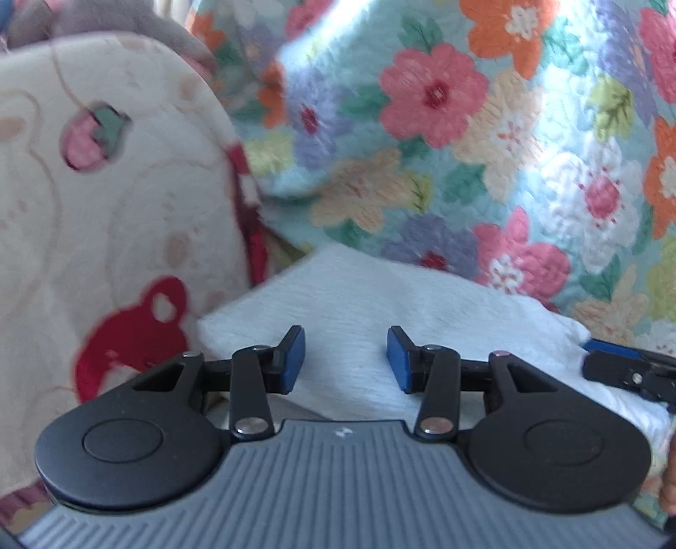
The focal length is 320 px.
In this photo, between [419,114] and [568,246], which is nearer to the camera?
[568,246]

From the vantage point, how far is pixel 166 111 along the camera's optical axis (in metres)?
0.28

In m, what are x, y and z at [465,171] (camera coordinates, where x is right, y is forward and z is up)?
(0.164, 0.375, 0.125)

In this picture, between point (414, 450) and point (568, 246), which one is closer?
point (414, 450)

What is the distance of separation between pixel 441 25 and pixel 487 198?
23.5 cm

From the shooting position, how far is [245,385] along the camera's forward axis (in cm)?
8.1

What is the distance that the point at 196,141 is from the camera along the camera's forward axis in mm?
324

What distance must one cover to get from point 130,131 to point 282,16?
1.277 ft

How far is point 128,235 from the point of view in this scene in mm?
285

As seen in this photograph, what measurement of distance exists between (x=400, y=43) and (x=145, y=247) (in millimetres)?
382

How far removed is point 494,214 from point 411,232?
0.431ft

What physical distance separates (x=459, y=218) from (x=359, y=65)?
234 mm

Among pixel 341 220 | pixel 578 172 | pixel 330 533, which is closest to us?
pixel 330 533

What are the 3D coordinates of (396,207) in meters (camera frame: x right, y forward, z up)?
(0.085, 0.454, 0.089)

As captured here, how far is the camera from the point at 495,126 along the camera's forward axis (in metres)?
0.33

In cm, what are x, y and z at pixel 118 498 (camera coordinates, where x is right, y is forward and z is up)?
(-3.8, 3.4, -4.0)

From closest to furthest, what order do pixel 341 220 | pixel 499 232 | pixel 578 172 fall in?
pixel 578 172
pixel 499 232
pixel 341 220

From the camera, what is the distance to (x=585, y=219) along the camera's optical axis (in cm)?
23.8

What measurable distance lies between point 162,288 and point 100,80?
25.4 cm

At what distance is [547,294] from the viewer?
28.3cm

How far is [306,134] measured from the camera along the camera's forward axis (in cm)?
42.1

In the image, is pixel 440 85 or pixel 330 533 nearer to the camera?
pixel 330 533

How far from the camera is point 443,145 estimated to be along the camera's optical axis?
1.264 ft
